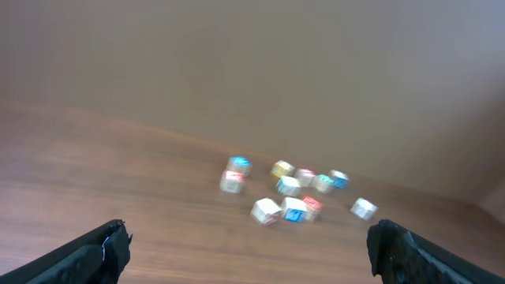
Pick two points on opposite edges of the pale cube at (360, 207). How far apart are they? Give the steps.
Real span ≈ 4.6 cm
Opposite edges: (354, 203), (372, 214)
Span in pixels = √((372 − 354)² + (214 − 203)²) = 21 px
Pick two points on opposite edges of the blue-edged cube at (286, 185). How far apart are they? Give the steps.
Real span ≈ 4.9 cm
Opposite edges: (277, 184), (299, 187)
Span in pixels = √((299 − 277)² + (187 − 184)²) = 22 px
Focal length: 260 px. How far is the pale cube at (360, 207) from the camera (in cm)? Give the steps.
Distance from the camera = focal length × real span ÷ span in pixels = 260 × 4.6 ÷ 21 = 57.0 cm
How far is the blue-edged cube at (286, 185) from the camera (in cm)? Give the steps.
Distance from the camera = focal length × real span ÷ span in pixels = 260 × 4.9 ÷ 22 = 57.9 cm
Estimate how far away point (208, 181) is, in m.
0.49
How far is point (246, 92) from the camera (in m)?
0.60
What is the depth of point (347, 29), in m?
0.56
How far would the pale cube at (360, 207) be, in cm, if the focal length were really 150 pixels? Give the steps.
Distance from the camera = focal length × real span ÷ span in pixels = 150 × 4.6 ÷ 21 = 32.9 cm
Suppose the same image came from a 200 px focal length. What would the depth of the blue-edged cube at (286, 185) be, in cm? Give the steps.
Distance from the camera = focal length × real span ÷ span in pixels = 200 × 4.9 ÷ 22 = 44.5 cm
